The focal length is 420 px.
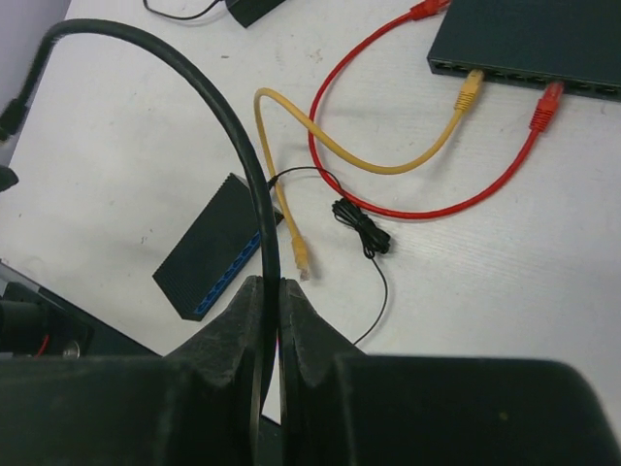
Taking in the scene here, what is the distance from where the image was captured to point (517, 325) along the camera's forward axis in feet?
1.02

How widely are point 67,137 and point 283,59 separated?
367mm

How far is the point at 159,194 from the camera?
49.0 cm

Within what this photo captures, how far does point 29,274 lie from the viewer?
1.872ft

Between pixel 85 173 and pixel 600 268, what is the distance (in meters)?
0.58

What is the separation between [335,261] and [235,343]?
296mm

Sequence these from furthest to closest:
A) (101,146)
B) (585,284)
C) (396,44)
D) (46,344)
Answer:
(101,146) > (46,344) > (396,44) > (585,284)

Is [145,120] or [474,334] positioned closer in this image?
[474,334]

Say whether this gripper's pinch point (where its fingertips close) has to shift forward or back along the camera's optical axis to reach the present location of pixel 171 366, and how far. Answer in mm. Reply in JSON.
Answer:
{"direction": "back", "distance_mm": 112}

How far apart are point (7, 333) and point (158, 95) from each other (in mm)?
341

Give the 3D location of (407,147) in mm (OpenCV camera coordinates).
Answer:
(83, -75, 373)

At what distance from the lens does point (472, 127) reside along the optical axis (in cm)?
35.3

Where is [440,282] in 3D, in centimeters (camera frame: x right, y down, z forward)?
(10.1, 3.8, 33.9)

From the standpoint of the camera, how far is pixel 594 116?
31.8cm

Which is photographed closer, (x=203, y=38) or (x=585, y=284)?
(x=585, y=284)

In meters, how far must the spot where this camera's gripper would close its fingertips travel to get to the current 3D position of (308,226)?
0.25

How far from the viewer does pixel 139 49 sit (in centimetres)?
56.9

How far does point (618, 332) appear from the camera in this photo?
0.939 feet

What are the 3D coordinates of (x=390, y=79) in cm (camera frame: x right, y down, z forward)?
(7.3, -14.2, 39.4)

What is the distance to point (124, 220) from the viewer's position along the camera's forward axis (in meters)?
0.51

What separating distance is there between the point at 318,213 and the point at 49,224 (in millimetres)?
420

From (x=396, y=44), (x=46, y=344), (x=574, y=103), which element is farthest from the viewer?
(x=46, y=344)

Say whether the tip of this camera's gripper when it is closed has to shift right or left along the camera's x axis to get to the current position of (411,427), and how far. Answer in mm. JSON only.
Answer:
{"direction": "right", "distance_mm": 22}

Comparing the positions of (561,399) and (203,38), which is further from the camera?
(203,38)

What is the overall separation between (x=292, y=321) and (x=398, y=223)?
276 mm

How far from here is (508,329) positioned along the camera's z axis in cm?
31.2

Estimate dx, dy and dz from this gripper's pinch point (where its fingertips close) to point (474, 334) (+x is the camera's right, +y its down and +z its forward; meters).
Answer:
(0.135, 0.057, 0.172)
